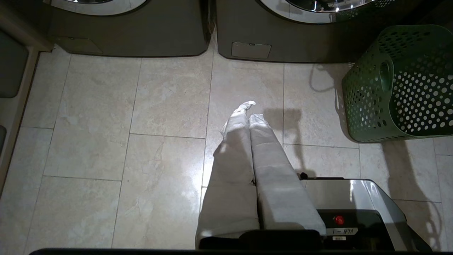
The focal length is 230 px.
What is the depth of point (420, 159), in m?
1.006
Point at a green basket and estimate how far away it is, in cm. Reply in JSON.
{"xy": [408, 112], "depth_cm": 95.7}
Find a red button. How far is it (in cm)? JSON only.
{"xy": [338, 219], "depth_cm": 69.9}
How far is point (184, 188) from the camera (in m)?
0.980
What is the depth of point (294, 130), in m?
1.034
